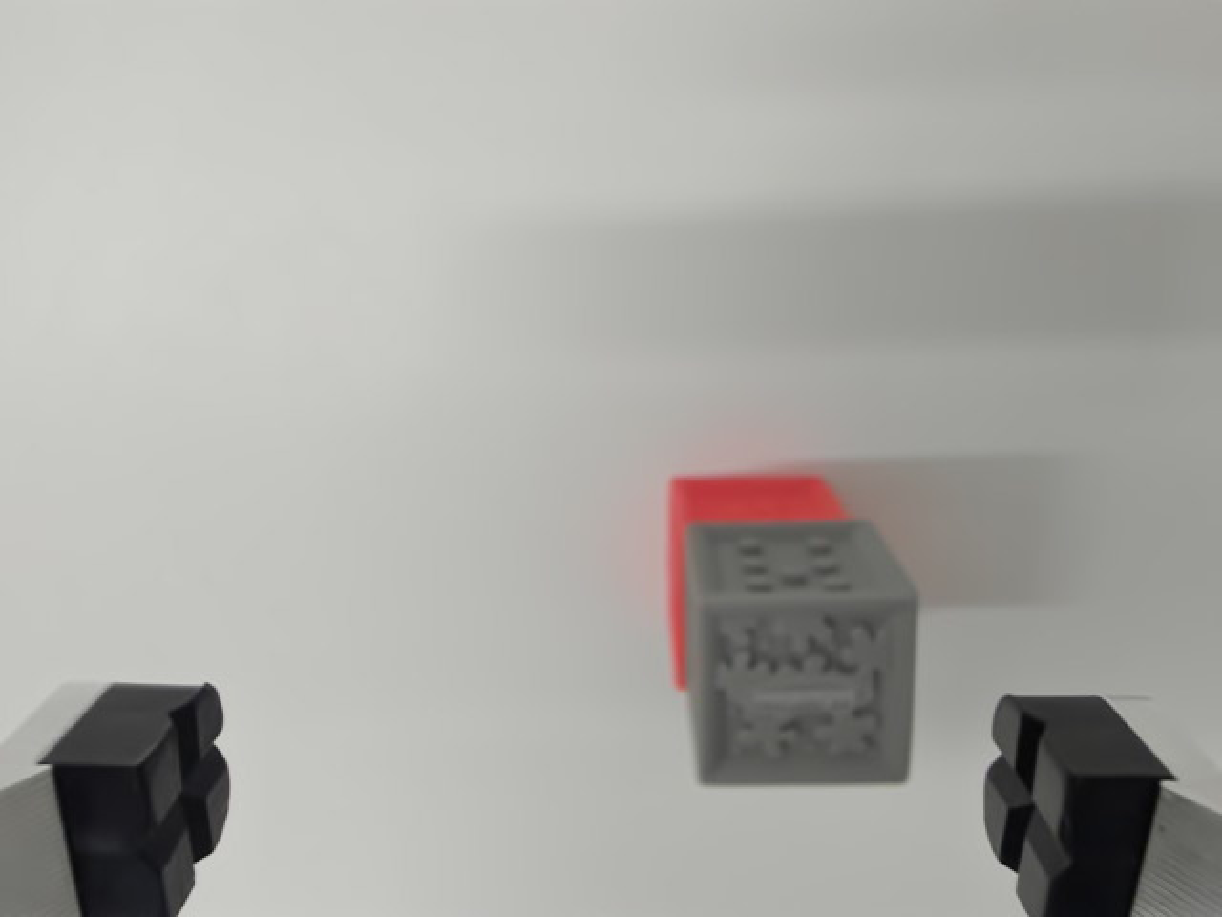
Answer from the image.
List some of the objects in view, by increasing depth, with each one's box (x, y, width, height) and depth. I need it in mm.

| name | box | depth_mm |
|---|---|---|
| gray cube | [687, 520, 231, 263] | 238 |
| red cube | [668, 476, 180, 214] | 318 |

